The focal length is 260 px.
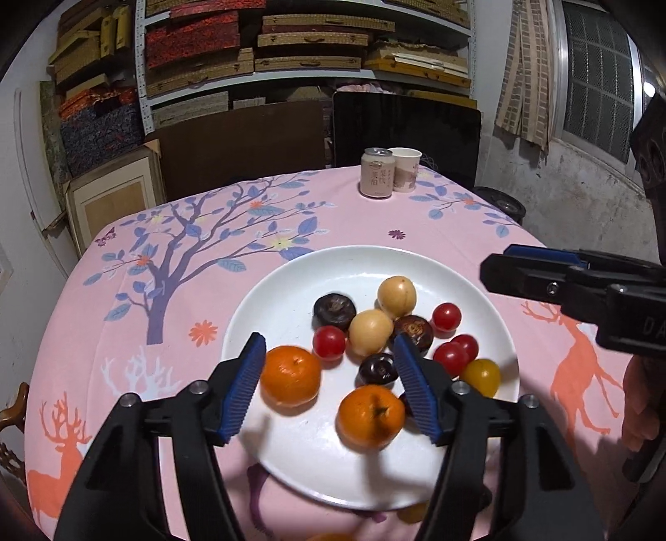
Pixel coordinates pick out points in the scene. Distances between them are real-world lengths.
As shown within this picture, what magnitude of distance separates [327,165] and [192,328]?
1216mm

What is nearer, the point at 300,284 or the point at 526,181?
the point at 300,284

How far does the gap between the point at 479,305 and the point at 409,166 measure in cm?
33.6

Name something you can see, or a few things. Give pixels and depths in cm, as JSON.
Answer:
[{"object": "white plate", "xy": [291, 287], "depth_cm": 26.2}]

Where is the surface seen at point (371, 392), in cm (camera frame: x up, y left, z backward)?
(-7.8, -2.8, -15.5)

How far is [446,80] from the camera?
42.06 inches

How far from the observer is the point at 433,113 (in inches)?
45.13

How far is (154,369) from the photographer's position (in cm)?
20.1

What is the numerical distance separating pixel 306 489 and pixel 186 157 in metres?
1.316

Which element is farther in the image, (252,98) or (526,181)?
(526,181)

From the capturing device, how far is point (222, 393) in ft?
0.248

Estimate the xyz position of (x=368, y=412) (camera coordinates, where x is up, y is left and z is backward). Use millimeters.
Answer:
(-88, -25, -144)

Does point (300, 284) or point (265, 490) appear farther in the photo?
point (300, 284)

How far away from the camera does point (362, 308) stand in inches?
10.28

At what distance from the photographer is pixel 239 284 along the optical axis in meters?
0.295

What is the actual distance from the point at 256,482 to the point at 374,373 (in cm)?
12.6

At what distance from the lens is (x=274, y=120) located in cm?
106.2

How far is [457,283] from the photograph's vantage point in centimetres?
25.6
